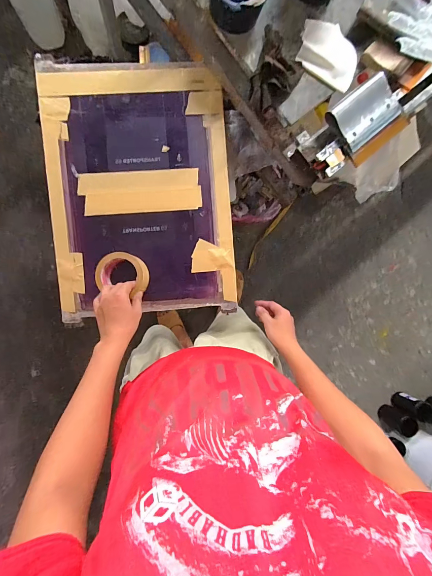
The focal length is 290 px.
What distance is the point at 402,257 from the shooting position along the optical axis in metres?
1.495

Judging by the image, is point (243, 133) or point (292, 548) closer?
point (292, 548)

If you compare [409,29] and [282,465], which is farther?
[409,29]

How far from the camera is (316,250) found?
1.445 m

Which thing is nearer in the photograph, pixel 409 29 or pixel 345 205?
pixel 409 29

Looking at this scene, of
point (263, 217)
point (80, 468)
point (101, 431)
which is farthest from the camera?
point (263, 217)

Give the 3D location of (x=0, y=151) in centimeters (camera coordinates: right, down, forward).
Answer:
(-93.2, -59.0, 123.3)

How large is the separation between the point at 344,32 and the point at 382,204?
105.1 centimetres

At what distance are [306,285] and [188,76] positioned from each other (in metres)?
1.082

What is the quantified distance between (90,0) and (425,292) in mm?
1887

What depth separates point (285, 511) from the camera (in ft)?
0.727

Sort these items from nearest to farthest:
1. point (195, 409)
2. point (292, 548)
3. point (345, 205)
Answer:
point (292, 548)
point (195, 409)
point (345, 205)

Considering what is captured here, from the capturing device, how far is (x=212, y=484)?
0.788 ft

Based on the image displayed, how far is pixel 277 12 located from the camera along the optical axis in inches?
21.54

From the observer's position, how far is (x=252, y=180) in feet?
3.558

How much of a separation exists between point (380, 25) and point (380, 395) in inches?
59.62

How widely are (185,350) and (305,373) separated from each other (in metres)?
0.233

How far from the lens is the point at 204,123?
0.629 meters

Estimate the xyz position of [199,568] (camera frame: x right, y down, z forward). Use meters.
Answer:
(-0.011, 0.179, 0.183)

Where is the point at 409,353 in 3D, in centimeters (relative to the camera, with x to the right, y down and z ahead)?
(101.4, 34.3, 149.3)

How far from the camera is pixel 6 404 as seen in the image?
124.9cm

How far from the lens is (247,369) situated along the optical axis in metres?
0.386

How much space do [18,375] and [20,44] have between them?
1400mm
